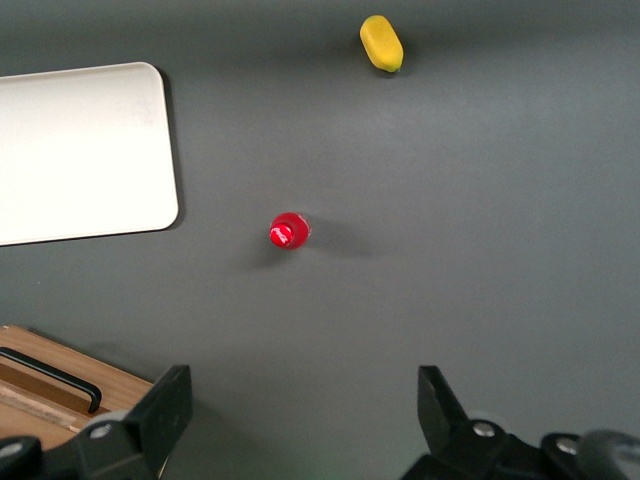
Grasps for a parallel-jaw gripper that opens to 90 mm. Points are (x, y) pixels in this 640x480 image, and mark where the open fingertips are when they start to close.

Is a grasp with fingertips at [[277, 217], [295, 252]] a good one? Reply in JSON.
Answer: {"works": true}

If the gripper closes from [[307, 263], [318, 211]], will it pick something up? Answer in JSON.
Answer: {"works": false, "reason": "misses"}

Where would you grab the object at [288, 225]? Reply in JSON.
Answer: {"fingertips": [[282, 209], [296, 259]]}

